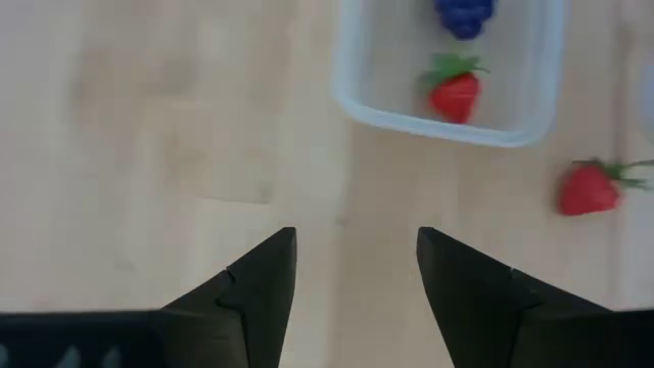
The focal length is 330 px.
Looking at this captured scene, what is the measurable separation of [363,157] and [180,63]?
13.9 cm

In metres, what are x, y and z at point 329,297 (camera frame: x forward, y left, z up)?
(0.213, 0.000, -0.071)

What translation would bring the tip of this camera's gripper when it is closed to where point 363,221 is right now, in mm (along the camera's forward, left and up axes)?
(110, -12, -3)

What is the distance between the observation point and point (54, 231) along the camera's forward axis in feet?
0.682

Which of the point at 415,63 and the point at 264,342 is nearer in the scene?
the point at 264,342

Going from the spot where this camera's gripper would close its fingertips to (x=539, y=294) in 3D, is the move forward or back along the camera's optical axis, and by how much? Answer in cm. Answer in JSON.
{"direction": "back", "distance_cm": 4.8}

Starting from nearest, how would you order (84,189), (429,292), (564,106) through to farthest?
(429,292), (84,189), (564,106)

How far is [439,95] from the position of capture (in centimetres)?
21.0

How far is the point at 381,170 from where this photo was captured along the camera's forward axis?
22.3cm

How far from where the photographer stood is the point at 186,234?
0.696 ft

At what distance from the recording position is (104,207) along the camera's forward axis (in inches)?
8.30

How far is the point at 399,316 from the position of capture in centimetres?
21.4

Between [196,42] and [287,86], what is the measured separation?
0.069 metres

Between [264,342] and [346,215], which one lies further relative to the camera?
[346,215]

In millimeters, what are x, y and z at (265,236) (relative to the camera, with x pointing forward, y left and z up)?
(215, 42, -32)

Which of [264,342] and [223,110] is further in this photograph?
[223,110]

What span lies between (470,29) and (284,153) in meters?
0.146

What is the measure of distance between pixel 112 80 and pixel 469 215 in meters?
0.256

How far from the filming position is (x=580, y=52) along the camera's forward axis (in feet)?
0.785

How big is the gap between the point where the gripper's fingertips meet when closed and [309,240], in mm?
110

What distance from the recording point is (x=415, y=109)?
0.743 ft

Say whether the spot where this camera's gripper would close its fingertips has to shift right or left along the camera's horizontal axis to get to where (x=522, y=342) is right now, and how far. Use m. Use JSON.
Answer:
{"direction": "right", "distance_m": 0.024}

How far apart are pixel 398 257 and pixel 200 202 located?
134 millimetres

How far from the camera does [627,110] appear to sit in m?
0.237

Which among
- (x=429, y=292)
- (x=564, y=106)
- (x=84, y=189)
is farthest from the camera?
(x=564, y=106)

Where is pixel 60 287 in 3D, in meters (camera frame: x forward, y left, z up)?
(0.205, 0.169, -0.063)
